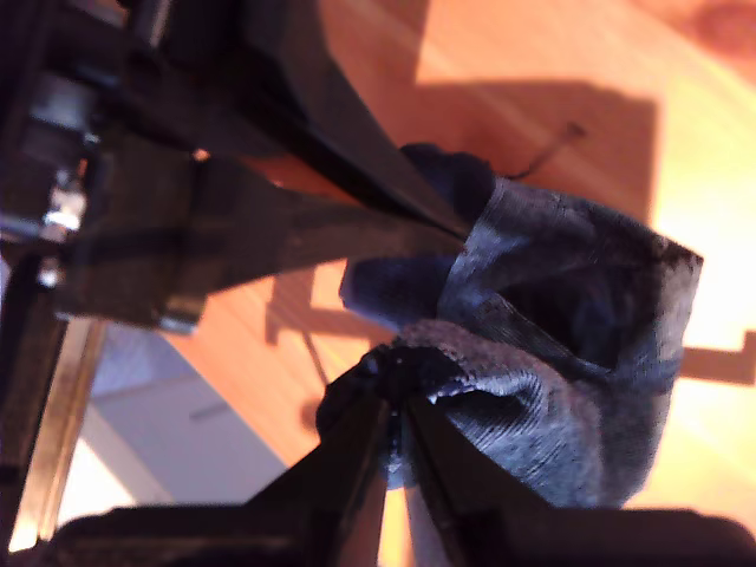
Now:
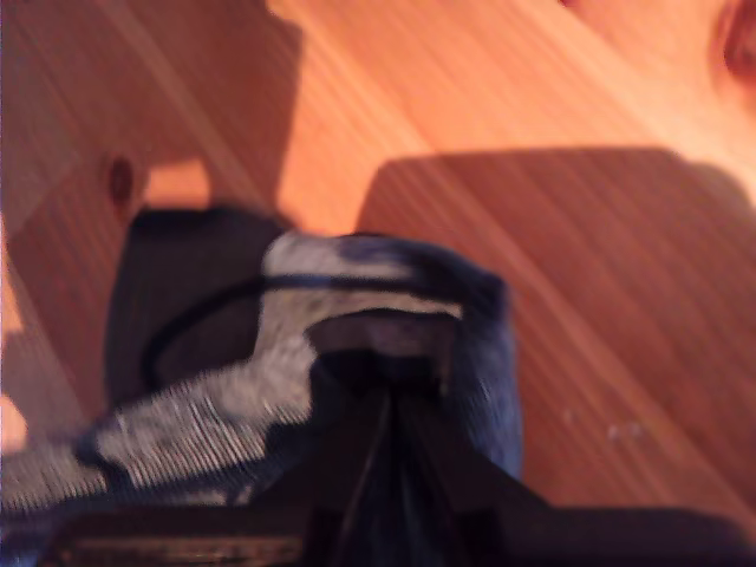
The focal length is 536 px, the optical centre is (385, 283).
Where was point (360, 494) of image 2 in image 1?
on the gripper
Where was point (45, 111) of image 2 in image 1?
out of view
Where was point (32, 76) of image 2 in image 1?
out of view
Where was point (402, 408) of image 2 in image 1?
on the gripper
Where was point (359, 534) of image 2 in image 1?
on the gripper
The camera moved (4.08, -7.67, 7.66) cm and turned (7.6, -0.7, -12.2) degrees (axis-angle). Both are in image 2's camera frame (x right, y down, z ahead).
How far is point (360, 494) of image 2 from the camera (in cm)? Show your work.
Match in image 1: it moves with the camera, so can't triangulate
Depth by eye ~ 8.5 cm
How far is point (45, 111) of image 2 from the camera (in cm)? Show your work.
Match in image 1: out of view, so can't triangulate
Depth by eye ~ 20.1 cm
